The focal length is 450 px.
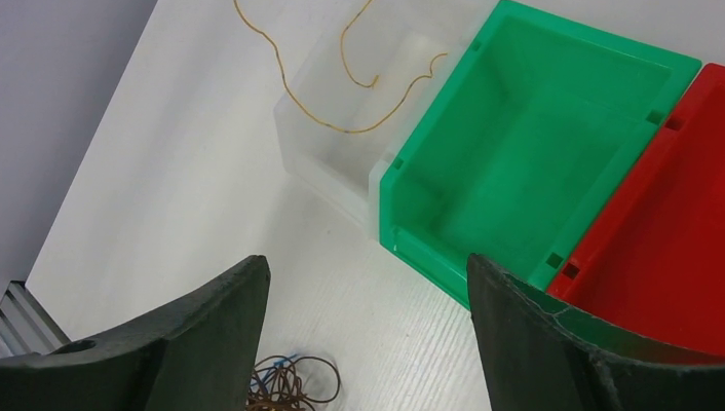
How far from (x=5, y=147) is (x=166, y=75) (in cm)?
23.9

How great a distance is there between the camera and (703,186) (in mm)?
268

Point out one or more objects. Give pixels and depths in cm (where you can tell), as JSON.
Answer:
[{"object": "green bin", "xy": [527, 144], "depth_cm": 32.8}, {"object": "clear bin", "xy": [347, 164]}]

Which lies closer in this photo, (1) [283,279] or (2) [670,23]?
(2) [670,23]

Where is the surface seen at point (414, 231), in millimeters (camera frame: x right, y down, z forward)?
(37, 19, 318)

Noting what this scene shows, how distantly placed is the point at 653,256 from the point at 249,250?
0.34 metres

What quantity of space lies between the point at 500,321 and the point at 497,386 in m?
0.02

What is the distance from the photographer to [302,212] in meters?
0.42

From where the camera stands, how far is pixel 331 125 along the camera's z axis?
1.331 feet

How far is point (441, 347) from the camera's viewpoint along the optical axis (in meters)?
0.33

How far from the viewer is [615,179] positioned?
8.86 inches

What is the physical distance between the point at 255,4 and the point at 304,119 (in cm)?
23.5

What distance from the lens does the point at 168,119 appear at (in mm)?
554

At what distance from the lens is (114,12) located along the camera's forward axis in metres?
0.64

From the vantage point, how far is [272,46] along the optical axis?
492mm

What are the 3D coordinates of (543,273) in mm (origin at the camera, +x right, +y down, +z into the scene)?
(95, 36, 230)

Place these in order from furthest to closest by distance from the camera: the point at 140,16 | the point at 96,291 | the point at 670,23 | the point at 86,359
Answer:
the point at 140,16 > the point at 96,291 > the point at 670,23 > the point at 86,359

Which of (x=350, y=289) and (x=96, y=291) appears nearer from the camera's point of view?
(x=350, y=289)
